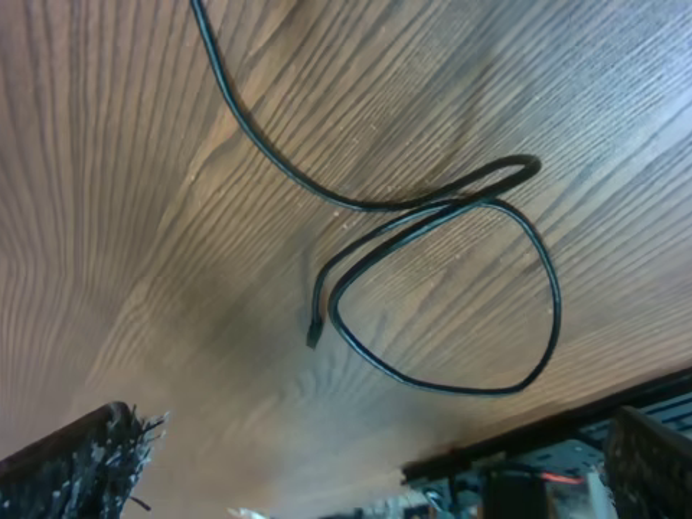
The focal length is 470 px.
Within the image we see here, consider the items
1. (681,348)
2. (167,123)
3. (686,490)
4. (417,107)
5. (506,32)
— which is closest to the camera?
(686,490)

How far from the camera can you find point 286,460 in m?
0.618

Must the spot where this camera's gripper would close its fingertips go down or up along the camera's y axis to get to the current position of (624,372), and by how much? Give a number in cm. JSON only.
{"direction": "down", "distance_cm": 5.5}

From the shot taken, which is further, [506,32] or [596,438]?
[596,438]

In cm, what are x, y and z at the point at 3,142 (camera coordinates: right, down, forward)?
(-20.5, -7.1, 29.5)

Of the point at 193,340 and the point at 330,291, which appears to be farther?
the point at 193,340

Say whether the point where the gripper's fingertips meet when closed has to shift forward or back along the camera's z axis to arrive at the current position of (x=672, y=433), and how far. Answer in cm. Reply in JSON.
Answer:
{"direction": "back", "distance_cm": 2.1}

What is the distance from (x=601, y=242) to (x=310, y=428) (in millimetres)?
381

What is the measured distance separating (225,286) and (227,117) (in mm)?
147

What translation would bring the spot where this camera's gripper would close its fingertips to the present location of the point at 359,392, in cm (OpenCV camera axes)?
(0.7, 9.3, 35.4)

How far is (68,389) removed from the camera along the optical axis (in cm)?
56.4

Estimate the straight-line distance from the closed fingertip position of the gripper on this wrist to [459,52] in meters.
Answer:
0.173

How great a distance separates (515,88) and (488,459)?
0.374 meters

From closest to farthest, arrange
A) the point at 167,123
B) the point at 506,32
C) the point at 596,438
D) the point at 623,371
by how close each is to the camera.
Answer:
the point at 506,32 < the point at 167,123 < the point at 623,371 < the point at 596,438

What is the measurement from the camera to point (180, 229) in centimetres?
32.4

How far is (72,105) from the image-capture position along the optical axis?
0.265 m

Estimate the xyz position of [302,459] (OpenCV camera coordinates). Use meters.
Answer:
(-0.055, 0.256, 0.605)

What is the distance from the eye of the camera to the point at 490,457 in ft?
1.479

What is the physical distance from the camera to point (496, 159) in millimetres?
239

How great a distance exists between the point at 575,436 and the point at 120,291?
0.401 meters

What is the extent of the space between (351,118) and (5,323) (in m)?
0.422

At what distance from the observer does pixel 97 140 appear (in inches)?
11.03

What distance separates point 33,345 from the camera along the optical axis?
49.3 cm

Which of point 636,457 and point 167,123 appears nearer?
point 636,457

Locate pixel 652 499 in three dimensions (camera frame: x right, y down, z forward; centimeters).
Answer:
(5.3, 4.2, 7.7)

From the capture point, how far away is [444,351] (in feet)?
1.224

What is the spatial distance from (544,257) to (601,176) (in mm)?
64
